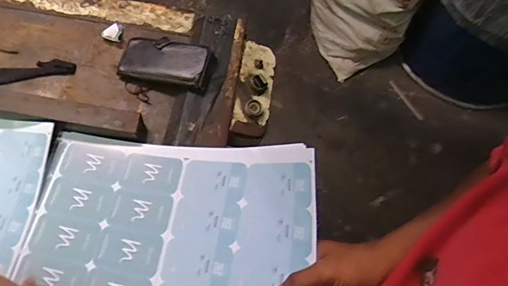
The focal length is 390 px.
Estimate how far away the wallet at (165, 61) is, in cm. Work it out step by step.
Edges: (121, 56), (210, 69)
Actual size ~ 15.4 cm
Size in pixels = sqrt((210 - 121)**2 + (69 - 56)**2) = 90 px
Distance = focal length * actual size / size in pixels = 390 * 15.4 / 90 = 66.7 cm
